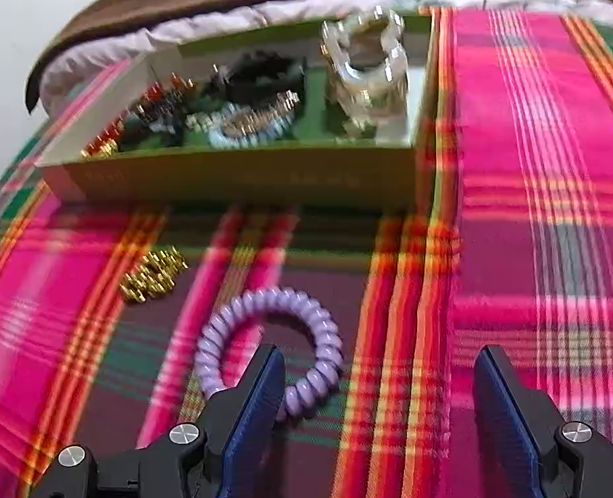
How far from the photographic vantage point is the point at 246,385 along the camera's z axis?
99 mm

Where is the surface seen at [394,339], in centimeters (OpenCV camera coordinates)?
(2.9, 3.1, 13.3)

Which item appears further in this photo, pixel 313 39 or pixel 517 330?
pixel 313 39

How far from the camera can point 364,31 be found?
8.70 inches

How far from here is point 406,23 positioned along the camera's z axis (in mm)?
228

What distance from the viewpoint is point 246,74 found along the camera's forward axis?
24.8 cm

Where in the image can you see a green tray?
[248,179]

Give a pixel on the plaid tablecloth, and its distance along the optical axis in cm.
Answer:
[544,271], 13.2 cm

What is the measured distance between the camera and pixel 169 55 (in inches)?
11.81

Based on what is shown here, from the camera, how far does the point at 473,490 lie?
9.5 cm

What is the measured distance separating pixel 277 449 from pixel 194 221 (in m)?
0.118

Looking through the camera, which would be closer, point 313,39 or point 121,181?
point 121,181

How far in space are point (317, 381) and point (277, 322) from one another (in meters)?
0.031

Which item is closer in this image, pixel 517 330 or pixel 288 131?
pixel 517 330

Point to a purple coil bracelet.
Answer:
(274, 301)

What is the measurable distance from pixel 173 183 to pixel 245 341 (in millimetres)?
92

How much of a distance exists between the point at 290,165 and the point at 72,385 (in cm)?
13.9

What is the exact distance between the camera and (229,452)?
2.98 inches

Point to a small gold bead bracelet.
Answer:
(152,274)

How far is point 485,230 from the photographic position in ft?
0.491

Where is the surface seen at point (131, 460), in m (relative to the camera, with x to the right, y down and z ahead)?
(-0.041, 0.046, 0.075)
